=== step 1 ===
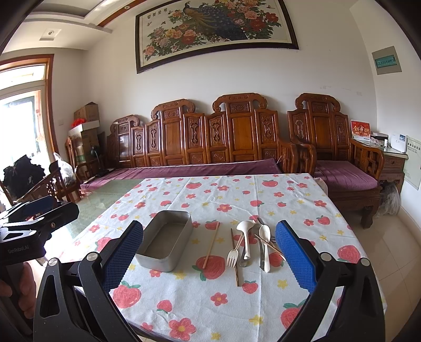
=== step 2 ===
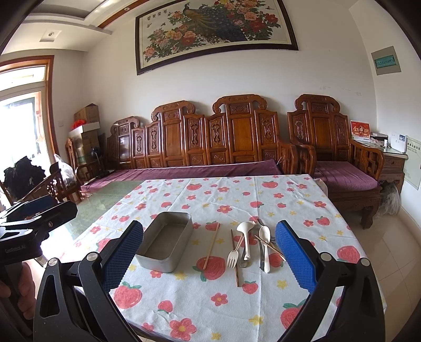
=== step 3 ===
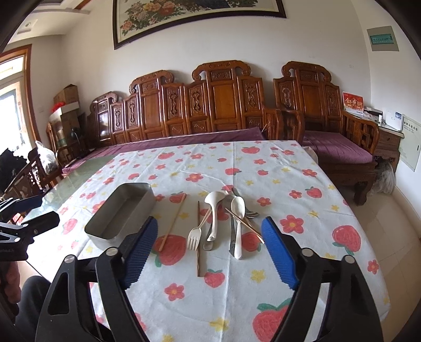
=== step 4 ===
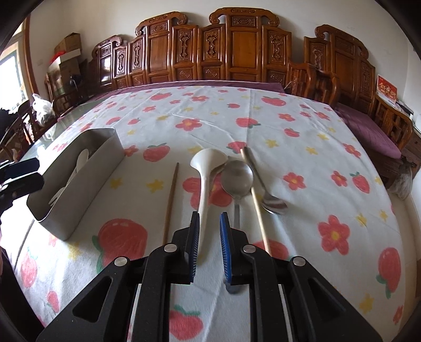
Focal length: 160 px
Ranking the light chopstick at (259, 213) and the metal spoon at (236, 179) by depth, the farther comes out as the metal spoon.
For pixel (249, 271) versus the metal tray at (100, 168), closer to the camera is pixel (249, 271).
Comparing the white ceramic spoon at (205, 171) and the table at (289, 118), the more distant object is the table.
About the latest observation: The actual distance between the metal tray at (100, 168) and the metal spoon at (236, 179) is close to 0.21m.
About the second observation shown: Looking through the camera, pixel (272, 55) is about 1.17m away.
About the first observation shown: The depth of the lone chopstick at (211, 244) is 0.43m.
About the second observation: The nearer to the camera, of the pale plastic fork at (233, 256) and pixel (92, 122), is the pale plastic fork at (233, 256).
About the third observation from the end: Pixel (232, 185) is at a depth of 0.80m.
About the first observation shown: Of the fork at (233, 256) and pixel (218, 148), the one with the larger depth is pixel (218, 148).
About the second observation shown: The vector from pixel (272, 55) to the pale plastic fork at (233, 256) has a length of 1.69m.
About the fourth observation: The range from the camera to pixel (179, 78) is 1.12m.
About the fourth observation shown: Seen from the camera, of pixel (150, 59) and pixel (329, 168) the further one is pixel (150, 59).
